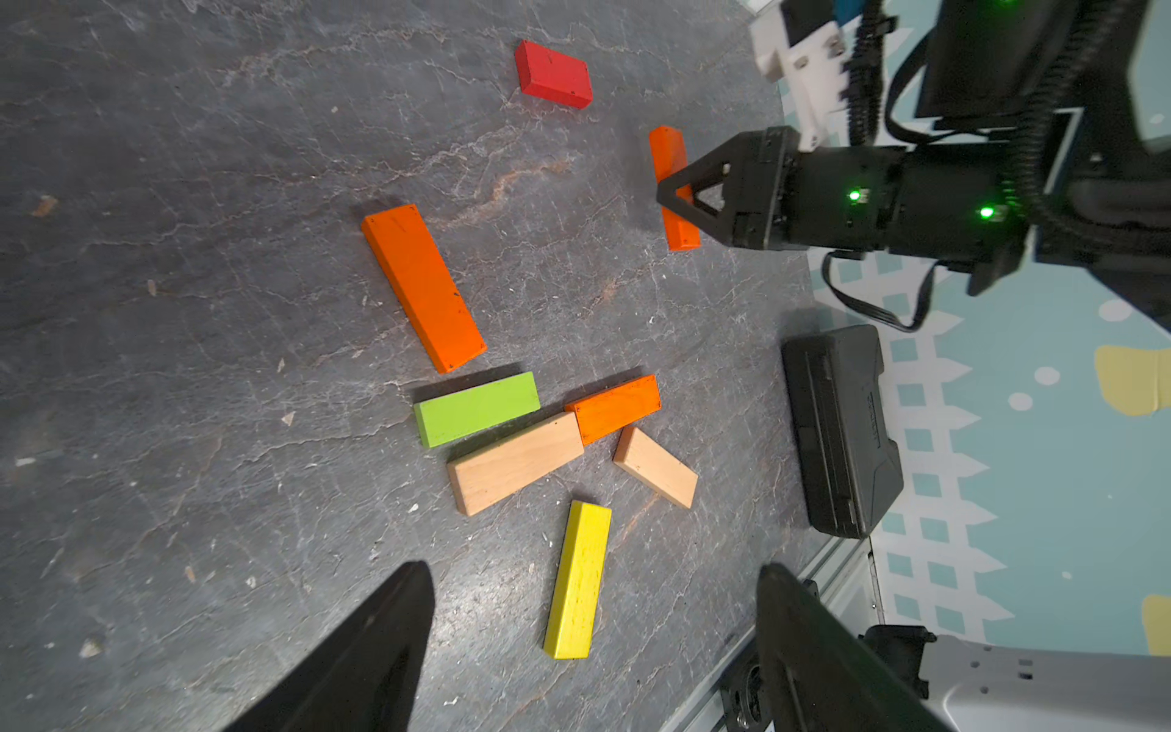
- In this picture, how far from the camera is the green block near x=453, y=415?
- about 23.5 cm
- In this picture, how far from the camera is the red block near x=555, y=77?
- about 31.2 cm
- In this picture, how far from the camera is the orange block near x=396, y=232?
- about 22.5 cm
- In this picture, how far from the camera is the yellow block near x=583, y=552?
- about 27.9 cm
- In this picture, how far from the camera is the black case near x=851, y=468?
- about 47.8 cm
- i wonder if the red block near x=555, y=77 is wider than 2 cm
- yes
